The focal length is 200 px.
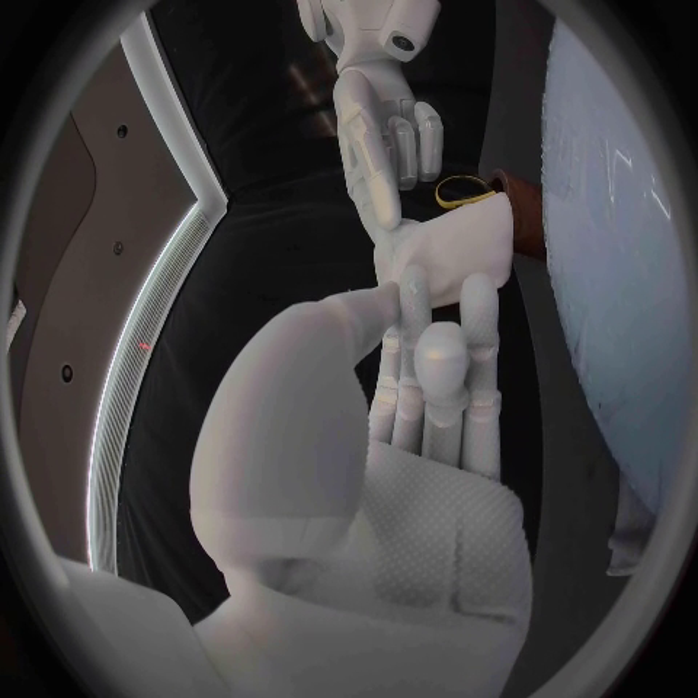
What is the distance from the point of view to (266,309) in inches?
30.27

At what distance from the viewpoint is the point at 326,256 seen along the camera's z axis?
794 millimetres

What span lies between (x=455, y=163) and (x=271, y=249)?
3.365ft

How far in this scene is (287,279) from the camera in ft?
2.615

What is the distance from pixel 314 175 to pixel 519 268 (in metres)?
1.181

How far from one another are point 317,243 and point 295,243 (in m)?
0.118

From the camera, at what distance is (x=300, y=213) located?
937mm

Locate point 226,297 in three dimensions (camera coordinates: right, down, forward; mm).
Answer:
(-623, -209, 848)

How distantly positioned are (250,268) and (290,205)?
0.385 m

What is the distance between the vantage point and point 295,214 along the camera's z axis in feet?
3.084

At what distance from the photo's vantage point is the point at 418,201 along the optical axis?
79.2cm

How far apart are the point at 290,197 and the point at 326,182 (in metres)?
0.231

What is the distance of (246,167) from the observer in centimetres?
97.7

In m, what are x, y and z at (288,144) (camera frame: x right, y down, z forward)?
(-0.365, -0.955, 0.870)

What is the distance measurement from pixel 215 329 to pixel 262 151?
904 millimetres

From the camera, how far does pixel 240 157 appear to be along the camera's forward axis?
3.014ft

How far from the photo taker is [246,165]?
0.960 m

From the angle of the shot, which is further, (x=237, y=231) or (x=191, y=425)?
(x=237, y=231)

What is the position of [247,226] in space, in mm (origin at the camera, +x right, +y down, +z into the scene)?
(-634, -607, 1016)

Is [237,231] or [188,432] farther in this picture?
[237,231]

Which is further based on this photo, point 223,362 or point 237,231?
point 237,231
